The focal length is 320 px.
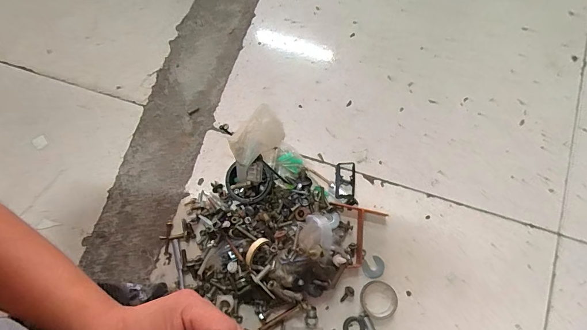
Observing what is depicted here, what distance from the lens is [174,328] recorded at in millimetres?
251

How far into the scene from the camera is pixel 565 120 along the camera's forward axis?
56.8cm

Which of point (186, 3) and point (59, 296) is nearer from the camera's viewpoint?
point (59, 296)

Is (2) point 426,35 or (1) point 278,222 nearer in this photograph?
(1) point 278,222

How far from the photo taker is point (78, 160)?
1.879 feet

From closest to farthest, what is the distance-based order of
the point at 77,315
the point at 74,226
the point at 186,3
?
the point at 77,315 → the point at 74,226 → the point at 186,3

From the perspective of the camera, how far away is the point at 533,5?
2.048 ft

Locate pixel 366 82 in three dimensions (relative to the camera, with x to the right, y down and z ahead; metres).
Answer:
(0.134, -0.153, 0.593)

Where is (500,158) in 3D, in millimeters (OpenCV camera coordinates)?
(355, -10, 550)

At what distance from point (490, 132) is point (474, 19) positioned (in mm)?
237

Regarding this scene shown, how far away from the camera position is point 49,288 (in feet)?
0.913

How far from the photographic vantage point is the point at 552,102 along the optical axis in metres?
0.577

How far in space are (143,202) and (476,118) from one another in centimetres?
59.8

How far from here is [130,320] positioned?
0.260 meters

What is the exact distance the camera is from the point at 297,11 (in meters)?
0.627

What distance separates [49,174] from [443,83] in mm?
731

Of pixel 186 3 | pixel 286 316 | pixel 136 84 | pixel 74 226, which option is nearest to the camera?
pixel 286 316

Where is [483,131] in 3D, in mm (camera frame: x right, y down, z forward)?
(332, -58, 561)

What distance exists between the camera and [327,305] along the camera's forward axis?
501 mm

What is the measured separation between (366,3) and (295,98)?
0.258 metres

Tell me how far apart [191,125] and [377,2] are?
44.2 centimetres

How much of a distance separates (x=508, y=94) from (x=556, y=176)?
0.527 ft

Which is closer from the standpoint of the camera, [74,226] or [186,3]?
[74,226]
